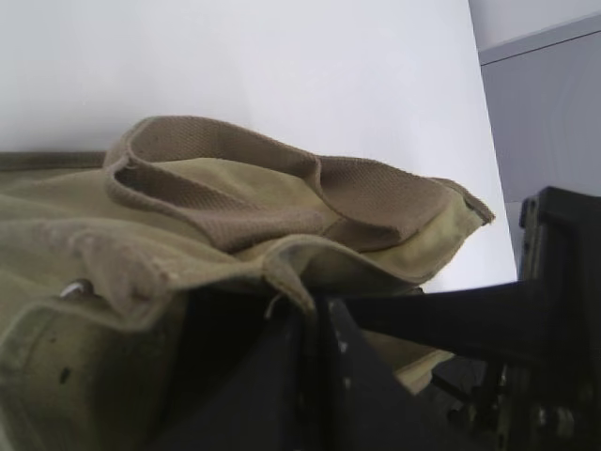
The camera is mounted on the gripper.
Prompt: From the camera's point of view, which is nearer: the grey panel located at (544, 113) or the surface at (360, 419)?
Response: the surface at (360, 419)

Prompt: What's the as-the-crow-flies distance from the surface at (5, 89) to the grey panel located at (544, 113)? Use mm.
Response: 688 mm

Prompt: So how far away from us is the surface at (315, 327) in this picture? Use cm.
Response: 10.5 cm

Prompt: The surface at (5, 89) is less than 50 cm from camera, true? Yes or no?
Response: yes

